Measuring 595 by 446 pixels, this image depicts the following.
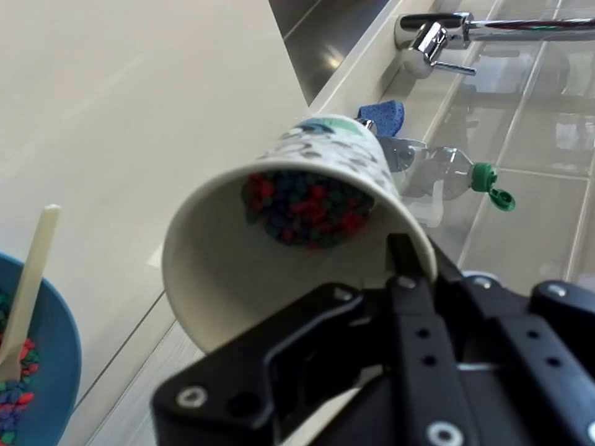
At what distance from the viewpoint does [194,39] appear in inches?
15.28

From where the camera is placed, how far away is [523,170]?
1.668ft

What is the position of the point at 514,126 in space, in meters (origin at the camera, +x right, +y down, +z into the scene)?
(0.274, -0.122, 0.557)

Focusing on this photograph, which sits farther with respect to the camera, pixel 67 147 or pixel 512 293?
pixel 67 147

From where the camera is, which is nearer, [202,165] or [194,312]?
[194,312]

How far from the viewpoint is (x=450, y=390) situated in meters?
0.08

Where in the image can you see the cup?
(328, 148)

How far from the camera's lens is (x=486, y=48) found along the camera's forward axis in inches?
26.92

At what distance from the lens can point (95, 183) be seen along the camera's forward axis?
13.37 inches

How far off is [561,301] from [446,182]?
13.59 inches

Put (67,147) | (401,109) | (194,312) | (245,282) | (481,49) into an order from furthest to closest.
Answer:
1. (481,49)
2. (401,109)
3. (67,147)
4. (245,282)
5. (194,312)

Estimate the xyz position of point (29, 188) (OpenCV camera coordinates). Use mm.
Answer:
(-171, -22, 304)

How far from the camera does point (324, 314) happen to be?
0.11 meters

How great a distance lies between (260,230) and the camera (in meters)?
0.21

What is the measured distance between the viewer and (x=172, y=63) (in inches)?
14.73

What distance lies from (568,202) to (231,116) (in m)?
0.36

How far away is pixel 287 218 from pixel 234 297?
4.2 cm

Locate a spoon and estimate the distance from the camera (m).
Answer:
(19, 316), 0.249 m

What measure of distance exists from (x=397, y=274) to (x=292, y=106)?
15.93 inches
